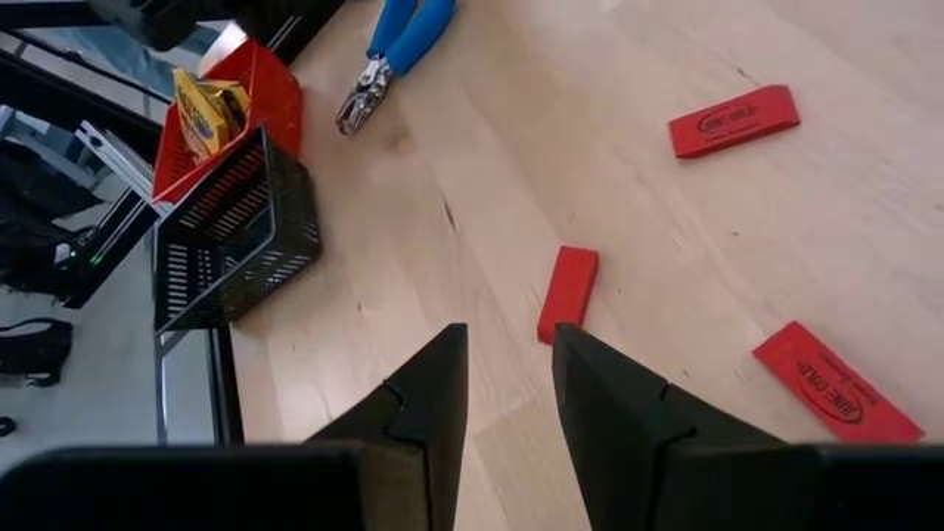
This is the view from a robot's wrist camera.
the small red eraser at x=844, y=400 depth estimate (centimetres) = 17
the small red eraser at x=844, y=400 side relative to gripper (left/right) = right
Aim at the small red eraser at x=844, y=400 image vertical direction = down
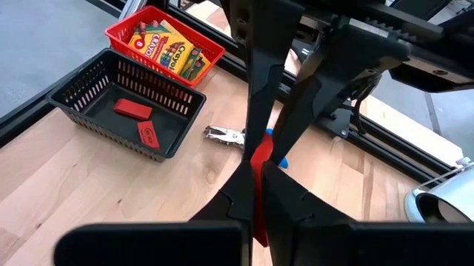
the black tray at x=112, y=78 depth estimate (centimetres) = 36
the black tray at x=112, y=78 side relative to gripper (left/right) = left
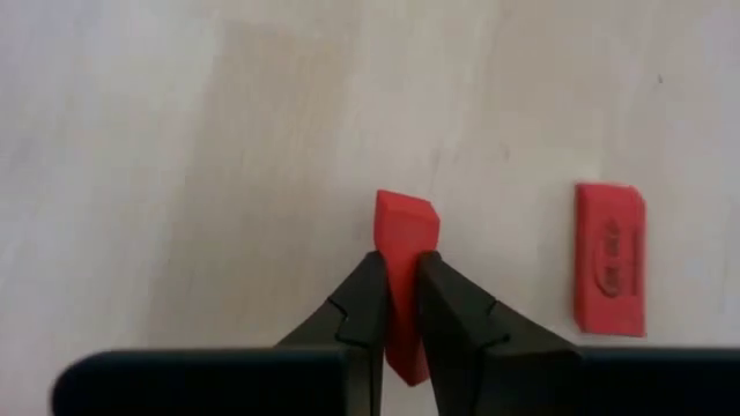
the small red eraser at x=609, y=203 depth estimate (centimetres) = 12
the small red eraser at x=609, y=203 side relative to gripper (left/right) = right
